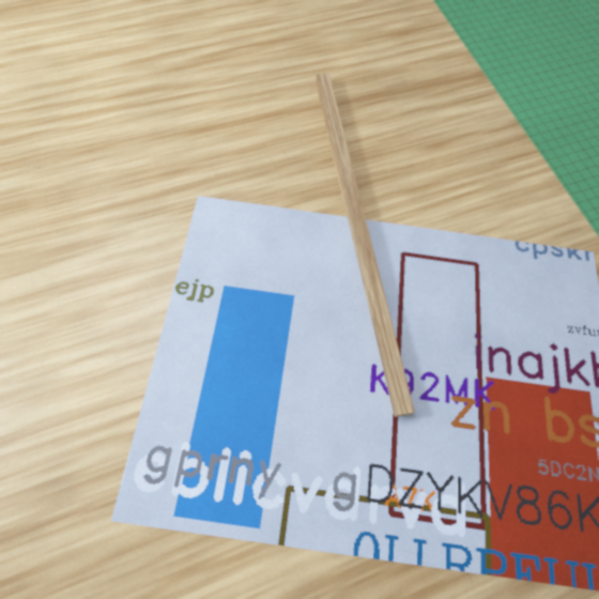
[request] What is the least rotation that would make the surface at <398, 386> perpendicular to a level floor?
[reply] ~89 deg
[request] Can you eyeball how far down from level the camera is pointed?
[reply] ~67 deg
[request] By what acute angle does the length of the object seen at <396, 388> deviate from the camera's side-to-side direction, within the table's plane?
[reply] ~81 deg
